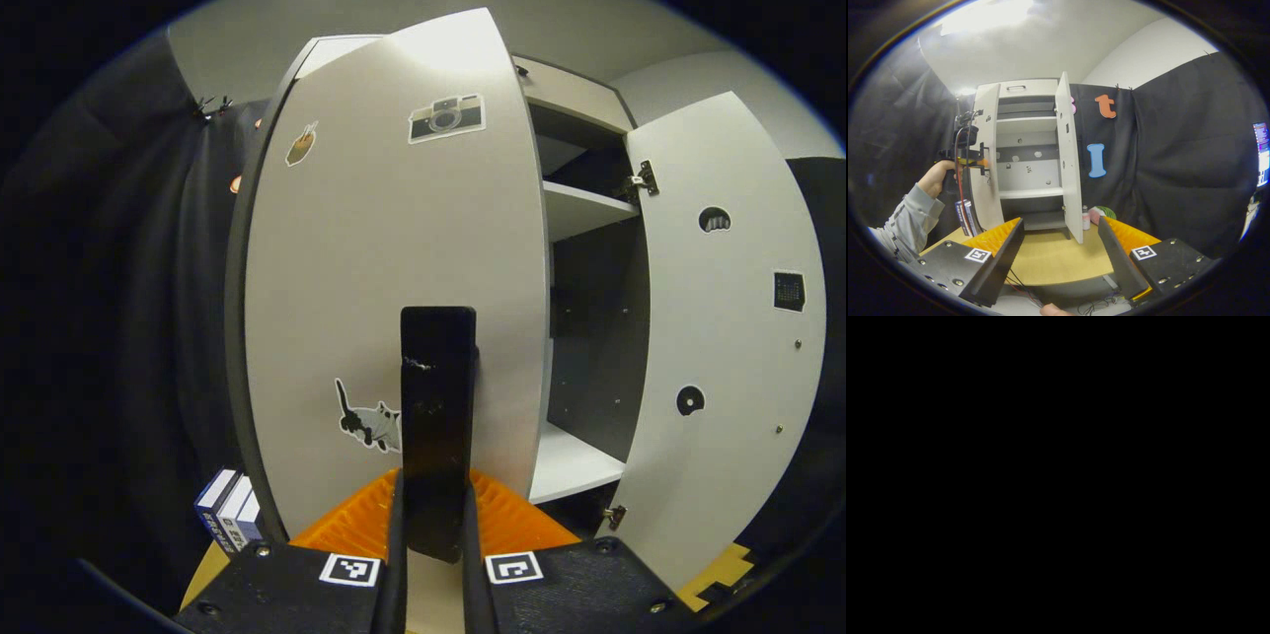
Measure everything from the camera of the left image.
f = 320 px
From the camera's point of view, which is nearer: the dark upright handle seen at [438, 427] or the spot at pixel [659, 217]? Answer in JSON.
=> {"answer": "dark upright handle seen at [438, 427]"}
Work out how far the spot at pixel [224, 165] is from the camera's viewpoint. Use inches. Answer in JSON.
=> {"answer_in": 11.5}
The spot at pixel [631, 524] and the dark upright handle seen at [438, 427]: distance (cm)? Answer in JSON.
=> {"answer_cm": 18.0}
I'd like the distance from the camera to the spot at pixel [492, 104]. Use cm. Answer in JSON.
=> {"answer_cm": 11.4}
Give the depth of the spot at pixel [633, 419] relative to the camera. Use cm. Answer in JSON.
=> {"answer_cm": 16.2}
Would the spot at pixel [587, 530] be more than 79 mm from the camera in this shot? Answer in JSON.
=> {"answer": true}
